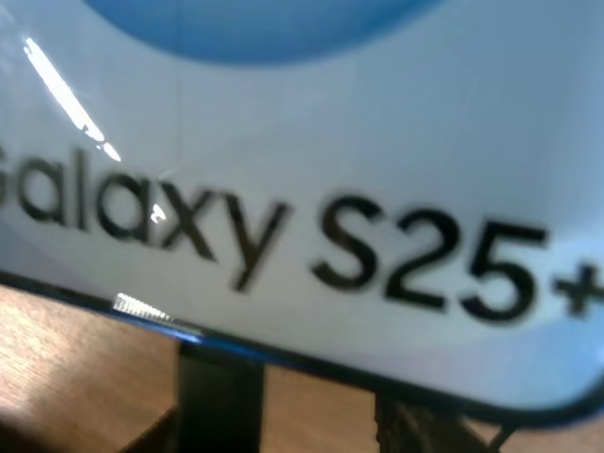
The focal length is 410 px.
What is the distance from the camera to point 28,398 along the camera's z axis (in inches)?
12.78

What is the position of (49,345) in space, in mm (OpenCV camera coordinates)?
(-199, 94, 327)

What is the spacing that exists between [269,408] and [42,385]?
0.184 m

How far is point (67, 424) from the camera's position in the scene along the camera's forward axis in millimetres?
316

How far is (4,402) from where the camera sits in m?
0.328

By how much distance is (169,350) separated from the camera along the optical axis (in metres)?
0.308

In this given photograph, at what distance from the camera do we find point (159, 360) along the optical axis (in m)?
0.308

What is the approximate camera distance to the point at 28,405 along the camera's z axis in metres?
0.324

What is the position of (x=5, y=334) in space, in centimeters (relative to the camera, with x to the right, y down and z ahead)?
(-23.9, 8.7, 33.6)

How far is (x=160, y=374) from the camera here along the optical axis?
0.307 metres

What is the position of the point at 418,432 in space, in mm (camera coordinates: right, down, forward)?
(19, 33, 65)

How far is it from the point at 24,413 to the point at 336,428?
0.244m

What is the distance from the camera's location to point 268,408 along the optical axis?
0.288 m

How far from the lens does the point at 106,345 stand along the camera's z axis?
31.8cm
